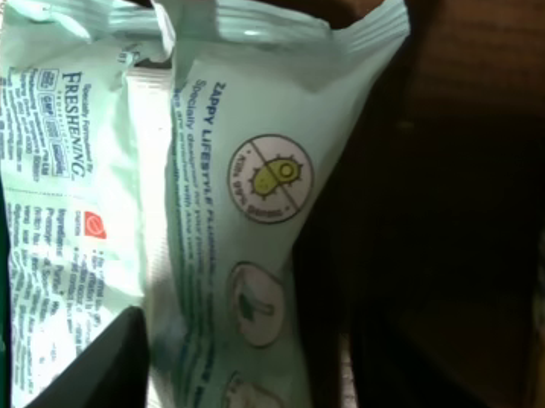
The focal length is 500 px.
**pointing line of jaws within 1.6 cm of the pale green wipes pack near 160,229**
nope

